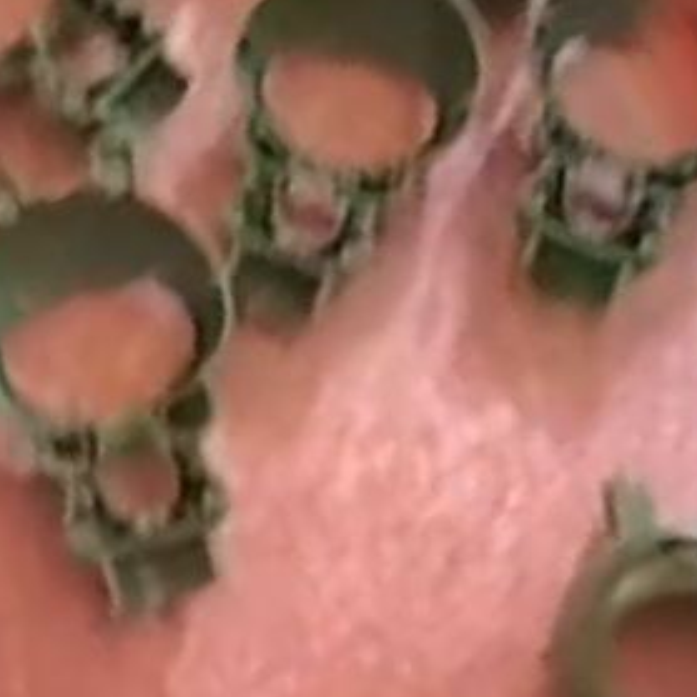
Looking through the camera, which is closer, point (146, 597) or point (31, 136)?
point (146, 597)

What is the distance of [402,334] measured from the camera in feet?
1.260

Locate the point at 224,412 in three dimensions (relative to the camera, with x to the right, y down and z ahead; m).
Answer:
(-0.029, 0.015, 0.372)

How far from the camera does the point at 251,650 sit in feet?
1.164

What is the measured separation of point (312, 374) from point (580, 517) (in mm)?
70

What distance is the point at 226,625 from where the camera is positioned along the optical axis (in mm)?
357

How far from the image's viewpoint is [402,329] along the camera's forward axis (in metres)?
0.384

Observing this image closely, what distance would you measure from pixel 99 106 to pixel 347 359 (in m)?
0.086

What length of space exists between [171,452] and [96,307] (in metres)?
0.051

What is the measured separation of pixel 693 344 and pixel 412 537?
8.5 centimetres

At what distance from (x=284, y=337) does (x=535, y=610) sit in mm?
85

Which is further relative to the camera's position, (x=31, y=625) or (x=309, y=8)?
(x=309, y=8)

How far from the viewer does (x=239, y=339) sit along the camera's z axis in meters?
0.379

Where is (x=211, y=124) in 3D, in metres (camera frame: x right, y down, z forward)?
(-0.035, -0.057, 0.398)

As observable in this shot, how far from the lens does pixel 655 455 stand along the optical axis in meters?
0.381

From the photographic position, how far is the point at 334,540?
1.202 ft

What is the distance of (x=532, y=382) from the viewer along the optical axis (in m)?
0.383

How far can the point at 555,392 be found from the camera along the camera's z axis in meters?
0.382

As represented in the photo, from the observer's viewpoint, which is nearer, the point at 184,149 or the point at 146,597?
the point at 146,597

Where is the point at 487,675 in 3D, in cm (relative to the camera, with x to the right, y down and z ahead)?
(3.0, 7.1, 35.8)

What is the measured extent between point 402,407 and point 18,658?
10.4cm
